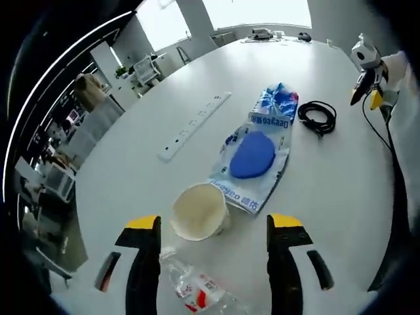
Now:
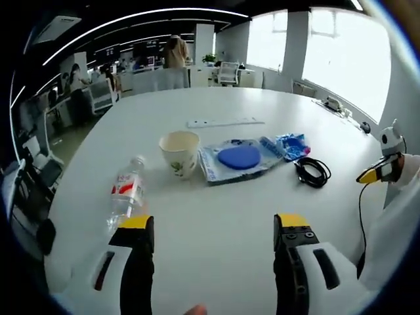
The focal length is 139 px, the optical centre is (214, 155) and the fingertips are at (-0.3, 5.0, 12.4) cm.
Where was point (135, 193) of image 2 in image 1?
[213, 293]
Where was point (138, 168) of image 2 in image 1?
[175, 261]
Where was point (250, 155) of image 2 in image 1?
[261, 145]
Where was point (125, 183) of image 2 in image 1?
[194, 295]
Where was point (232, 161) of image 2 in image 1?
[252, 167]
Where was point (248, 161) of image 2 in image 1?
[266, 154]
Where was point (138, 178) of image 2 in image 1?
[198, 279]
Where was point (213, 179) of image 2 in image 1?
[257, 207]
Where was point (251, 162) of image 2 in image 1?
[270, 153]
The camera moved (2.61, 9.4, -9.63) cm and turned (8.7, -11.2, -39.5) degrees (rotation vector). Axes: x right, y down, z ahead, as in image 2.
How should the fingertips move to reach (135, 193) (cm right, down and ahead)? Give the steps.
Same point in image 1: (213, 293)
Lens distortion: too large to triangulate
Depth by eye ≈ 19.0 cm
Right of the camera ≈ -12.5 cm
Down from the camera ≈ 5.9 cm
Offset = (right, down, depth) - fingertips = (-12.5, 5.9, 19.0) - (-0.3, 5.0, 12.4) = (-12.2, 0.9, 6.6) cm
Would the fingertips close on that exact spot? no
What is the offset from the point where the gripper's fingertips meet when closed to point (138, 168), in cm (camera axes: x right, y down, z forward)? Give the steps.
Same point in image 1: (175, 261)
Lens distortion: too large to triangulate
Depth by eye ≈ 23.4 cm
Right of the camera ≈ -14.2 cm
Down from the camera ≈ 2.5 cm
Offset = (right, down, depth) - fingertips = (-14.2, 2.5, 23.4) - (-0.3, 5.0, 12.4) = (-13.9, -2.5, 11.0) cm
Would the fingertips close on that exact spot? no
